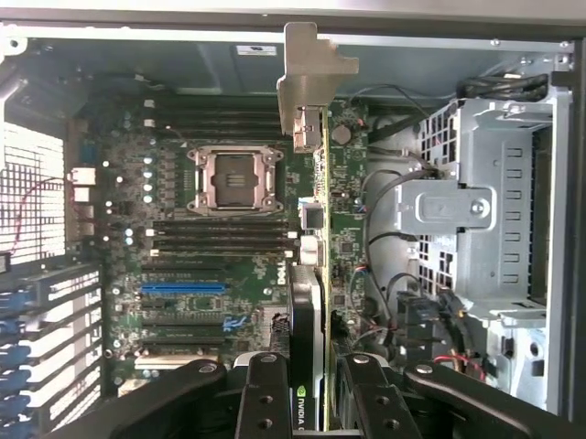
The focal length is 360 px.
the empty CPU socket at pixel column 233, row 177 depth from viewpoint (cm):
38.8
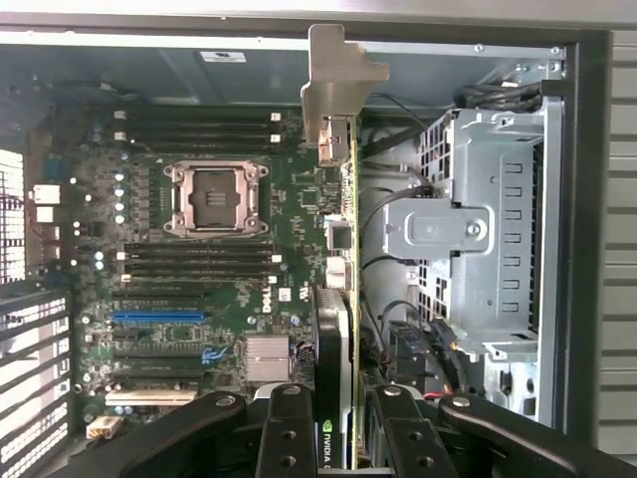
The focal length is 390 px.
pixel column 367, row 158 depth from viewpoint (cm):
40.7
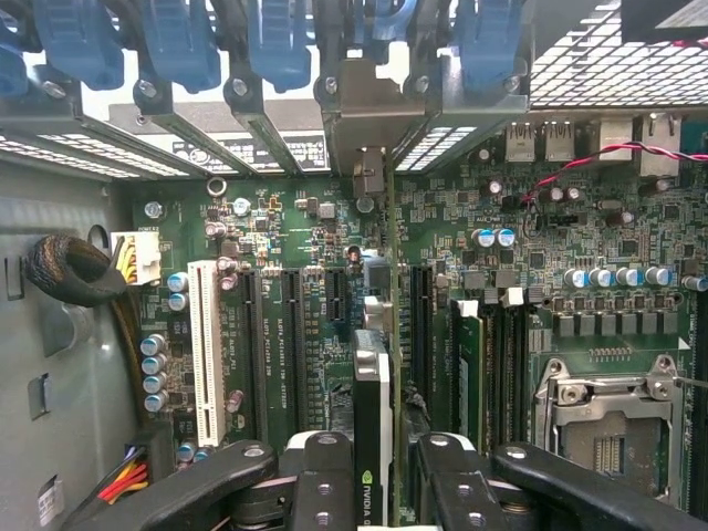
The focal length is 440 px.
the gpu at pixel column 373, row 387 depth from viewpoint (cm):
13.3
